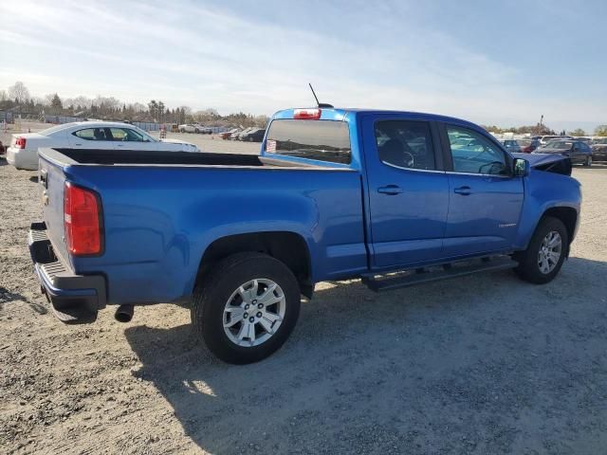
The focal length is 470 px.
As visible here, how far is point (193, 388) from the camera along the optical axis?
323cm

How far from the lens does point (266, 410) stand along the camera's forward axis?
302cm

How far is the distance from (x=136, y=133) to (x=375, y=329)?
10.2m

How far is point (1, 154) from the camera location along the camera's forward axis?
55.2ft

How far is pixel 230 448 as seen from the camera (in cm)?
265

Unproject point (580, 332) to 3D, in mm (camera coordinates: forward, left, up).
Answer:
(4438, -2641, -998)

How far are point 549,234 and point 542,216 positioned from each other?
237 millimetres

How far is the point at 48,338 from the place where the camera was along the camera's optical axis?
3756mm

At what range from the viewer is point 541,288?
568 centimetres

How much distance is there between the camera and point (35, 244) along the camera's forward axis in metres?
3.52

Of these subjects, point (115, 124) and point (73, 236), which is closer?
point (73, 236)

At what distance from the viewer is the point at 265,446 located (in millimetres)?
2672

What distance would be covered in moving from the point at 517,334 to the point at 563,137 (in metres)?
35.5

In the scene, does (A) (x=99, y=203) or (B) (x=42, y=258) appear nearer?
(A) (x=99, y=203)

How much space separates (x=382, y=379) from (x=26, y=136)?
12417mm

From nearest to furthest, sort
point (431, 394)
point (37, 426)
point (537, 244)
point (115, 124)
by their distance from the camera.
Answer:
point (37, 426) < point (431, 394) < point (537, 244) < point (115, 124)

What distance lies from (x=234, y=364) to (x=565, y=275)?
16.0 feet

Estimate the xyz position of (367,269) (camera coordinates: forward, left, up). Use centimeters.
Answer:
(416, -57, -38)

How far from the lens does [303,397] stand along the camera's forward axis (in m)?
3.18

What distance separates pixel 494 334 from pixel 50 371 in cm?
371

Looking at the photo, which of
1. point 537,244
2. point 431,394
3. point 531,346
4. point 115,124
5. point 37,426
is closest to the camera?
point 37,426

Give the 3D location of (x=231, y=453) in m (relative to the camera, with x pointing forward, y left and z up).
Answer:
(2.61, 0.40, -1.27)

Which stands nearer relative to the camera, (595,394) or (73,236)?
(73,236)
